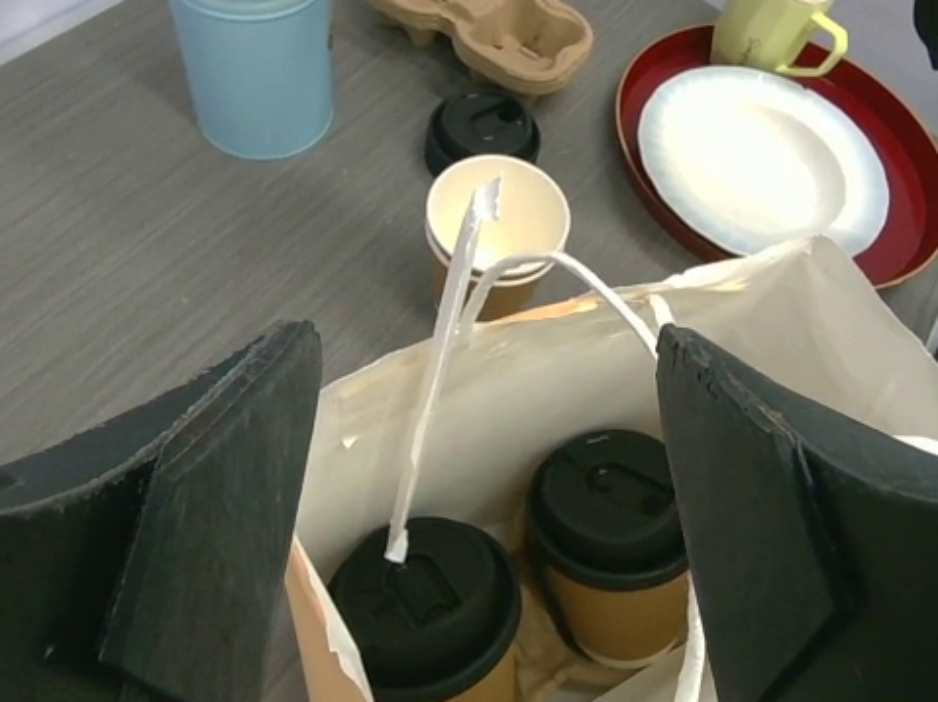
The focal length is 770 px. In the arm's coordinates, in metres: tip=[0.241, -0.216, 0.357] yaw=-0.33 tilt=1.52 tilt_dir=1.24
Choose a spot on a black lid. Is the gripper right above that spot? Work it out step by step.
Black lid: pixel (605, 524)
Spot straight below the gripper: (420, 594)
Error right in the image ≈ 0.080 m
Error up in the image ≈ 0.031 m
Image right, in the arm's axes = (cos(yaw), sin(yaw)) = (cos(-0.33), sin(-0.33)) = (0.946, -0.324)
Image up, in the arm's axes = (-sin(yaw), cos(yaw)) = (0.324, 0.946)
Move = error right × image right + error up × image up = 0.080 × (0.946, -0.324) + 0.031 × (0.324, 0.946) = (0.086, 0.003) m
Target = tip + move = (0.241, -0.216) + (0.086, 0.003) = (0.327, -0.213) m
Length of the move = √(0.086² + 0.003²) = 0.086 m
Lined up (within 0.02 m)? 0.086 ≥ 0.02, so no
